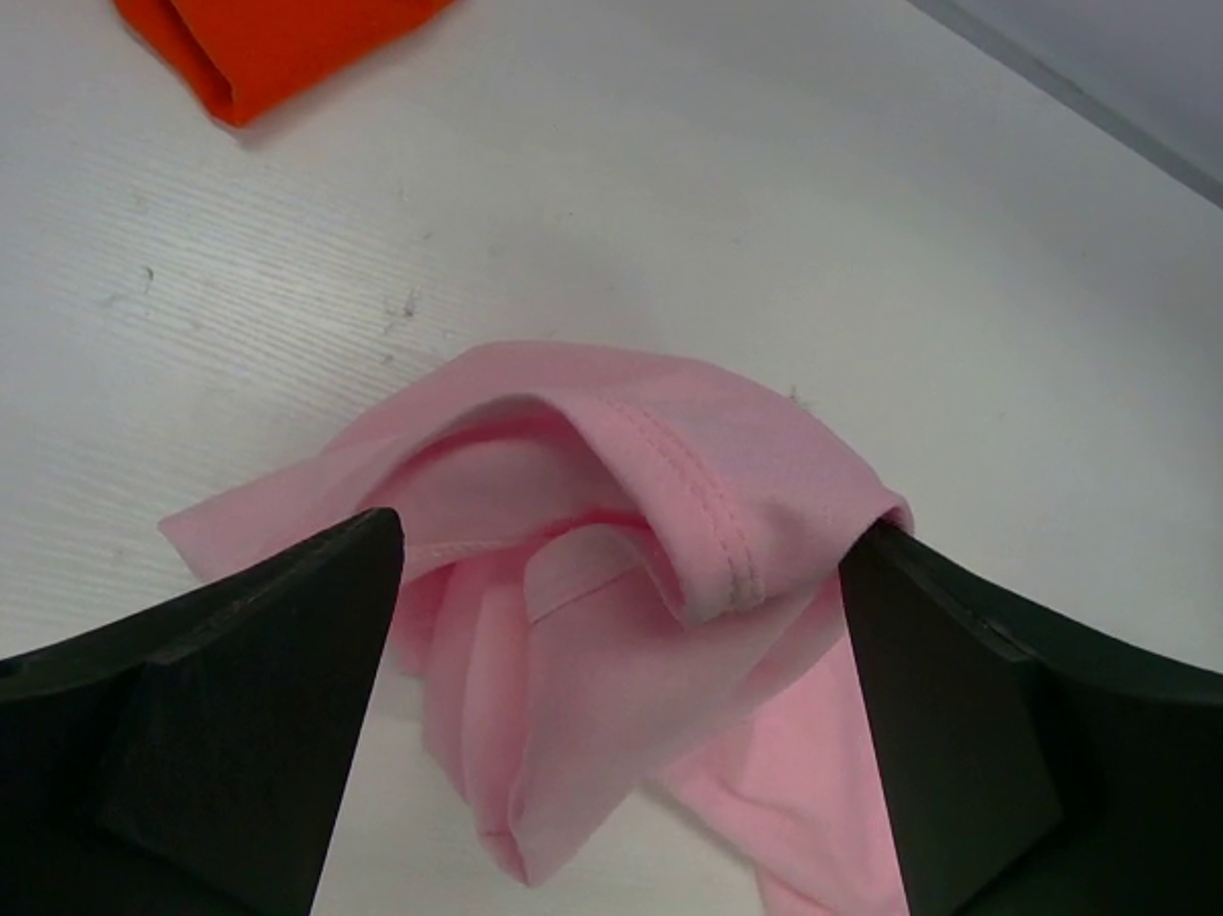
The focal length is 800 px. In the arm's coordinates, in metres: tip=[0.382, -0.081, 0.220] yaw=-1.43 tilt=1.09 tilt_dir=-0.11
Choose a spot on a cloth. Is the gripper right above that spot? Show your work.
Cloth: at (256, 15)
Where the gripper would land: (616, 528)
Offset right in the image ≈ -0.077 m
Offset up in the image ≈ 0.192 m
Image right, in the arm's axes = (cos(yaw), sin(yaw)) = (cos(-1.43), sin(-1.43)) = (0.140, -0.990)
Image up, in the arm's axes = (-sin(yaw), cos(yaw)) = (0.990, 0.140)
Move = offset right · image right + offset up · image up = -0.077 · (0.140, -0.990) + 0.192 · (0.990, 0.140) = (0.179, 0.103) m
Target = tip + move = (0.382, -0.081) + (0.179, 0.103) = (0.561, 0.022) m
Distance to move = √(0.179² + 0.103²) = 0.207 m
Lined up (within 0.02 m)? 0.207 ≥ 0.02, so no
